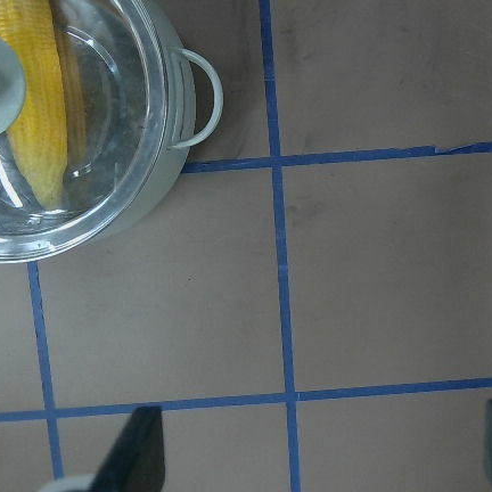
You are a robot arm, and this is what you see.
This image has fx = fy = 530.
pixel of the lid - (107, 150)
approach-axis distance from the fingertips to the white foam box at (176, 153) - white foam box not visible
